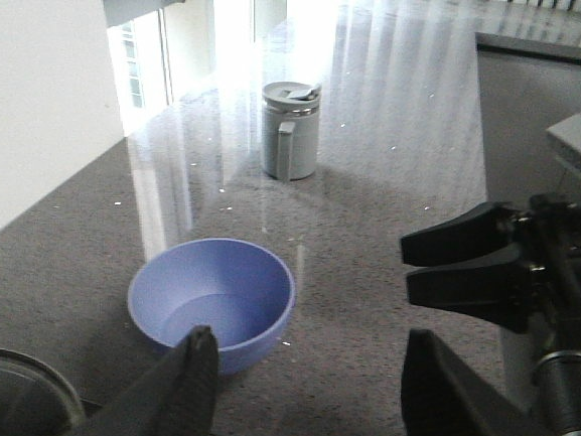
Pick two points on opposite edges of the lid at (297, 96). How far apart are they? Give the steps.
True size ≈ 8.0 cm
Opposite edges: (263, 96), (319, 96)
Apparent size = 319 − 263 = 56 px
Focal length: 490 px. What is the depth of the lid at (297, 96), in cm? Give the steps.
Depth = focal length × true size / apparent size = 490 × 8.0 / 56 = 70.0 cm
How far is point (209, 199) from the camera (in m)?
0.693
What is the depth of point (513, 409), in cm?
8.0
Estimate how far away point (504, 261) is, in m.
0.305
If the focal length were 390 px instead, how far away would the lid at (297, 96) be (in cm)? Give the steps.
Depth = focal length × true size / apparent size = 390 × 8.0 / 56 = 55.7 cm
